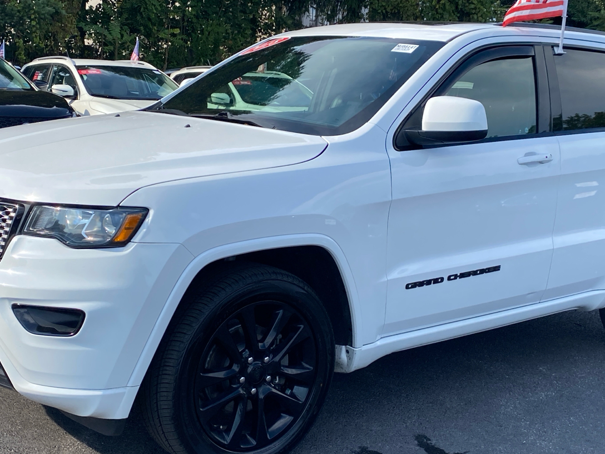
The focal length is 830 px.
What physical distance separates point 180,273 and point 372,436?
1327mm

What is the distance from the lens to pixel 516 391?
428 centimetres

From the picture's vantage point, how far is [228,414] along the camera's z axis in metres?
3.26

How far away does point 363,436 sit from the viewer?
3.65m

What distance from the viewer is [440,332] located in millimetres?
3728

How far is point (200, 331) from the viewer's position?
2977 mm

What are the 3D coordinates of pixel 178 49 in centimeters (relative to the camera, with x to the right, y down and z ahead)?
(-352, -502, 2368)

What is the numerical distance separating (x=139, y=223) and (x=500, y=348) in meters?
2.83

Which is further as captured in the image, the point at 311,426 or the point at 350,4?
the point at 350,4

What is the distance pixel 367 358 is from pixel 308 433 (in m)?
0.45

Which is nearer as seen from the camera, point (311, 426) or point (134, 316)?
point (134, 316)

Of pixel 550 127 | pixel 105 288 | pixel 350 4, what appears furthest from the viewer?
pixel 350 4

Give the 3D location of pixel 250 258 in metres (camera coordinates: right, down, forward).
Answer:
(-0.20, 0.12, 3.22)

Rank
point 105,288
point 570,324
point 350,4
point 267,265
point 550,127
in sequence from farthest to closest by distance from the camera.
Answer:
point 350,4
point 570,324
point 550,127
point 267,265
point 105,288

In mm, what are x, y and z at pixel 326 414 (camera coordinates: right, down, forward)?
(111, 877, 3871)

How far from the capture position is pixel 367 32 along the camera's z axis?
4235mm

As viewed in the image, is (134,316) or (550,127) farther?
(550,127)

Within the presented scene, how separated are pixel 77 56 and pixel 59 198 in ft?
67.7

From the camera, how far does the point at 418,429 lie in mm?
3755

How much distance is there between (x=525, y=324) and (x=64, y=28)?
1681 centimetres

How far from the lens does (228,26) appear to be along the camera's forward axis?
80.5ft

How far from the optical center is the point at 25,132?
365 centimetres

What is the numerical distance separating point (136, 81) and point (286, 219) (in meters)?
9.43
